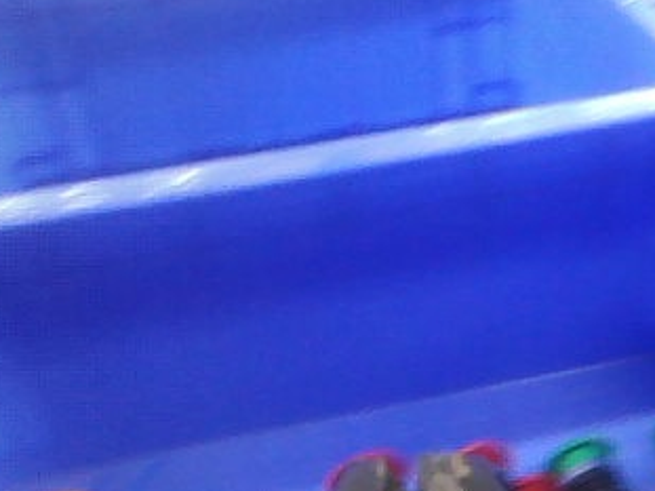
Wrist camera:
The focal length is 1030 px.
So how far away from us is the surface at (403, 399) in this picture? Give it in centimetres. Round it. Around 56 centimetres.
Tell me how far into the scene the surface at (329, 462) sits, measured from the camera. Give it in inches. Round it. About 21 inches from the camera.
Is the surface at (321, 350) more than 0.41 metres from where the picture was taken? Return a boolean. true
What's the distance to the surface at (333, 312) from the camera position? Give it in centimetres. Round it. The depth is 52 centimetres.
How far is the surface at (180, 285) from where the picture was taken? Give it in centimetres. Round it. It's roughly 49 centimetres from the lens.
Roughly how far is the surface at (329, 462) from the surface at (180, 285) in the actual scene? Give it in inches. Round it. ~5 inches
